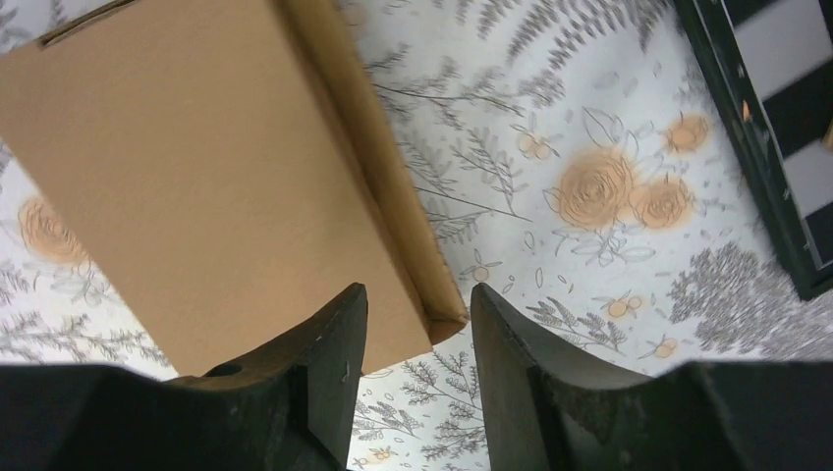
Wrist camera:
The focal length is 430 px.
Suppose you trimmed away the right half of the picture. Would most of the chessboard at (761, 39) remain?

No

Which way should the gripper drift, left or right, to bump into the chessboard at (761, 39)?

Right

